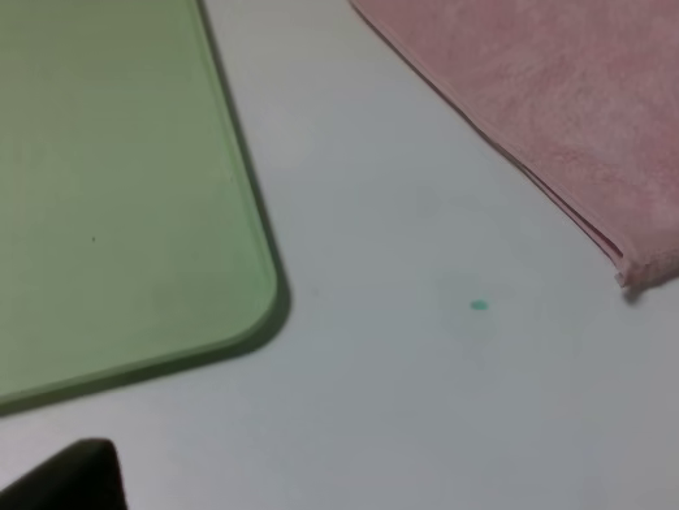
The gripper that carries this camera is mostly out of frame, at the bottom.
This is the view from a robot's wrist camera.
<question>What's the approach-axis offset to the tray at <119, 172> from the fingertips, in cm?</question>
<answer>Approximately 33.5cm.</answer>
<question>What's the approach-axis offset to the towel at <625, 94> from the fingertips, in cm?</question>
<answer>Approximately 40.1cm.</answer>
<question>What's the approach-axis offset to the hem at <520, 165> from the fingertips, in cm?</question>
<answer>Approximately 35.7cm.</answer>
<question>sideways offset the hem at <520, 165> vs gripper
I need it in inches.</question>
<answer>Approximately 2.2in to the right.</answer>
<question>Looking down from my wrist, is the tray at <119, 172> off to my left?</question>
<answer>Yep</answer>
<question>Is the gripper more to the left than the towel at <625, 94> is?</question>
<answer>Yep</answer>
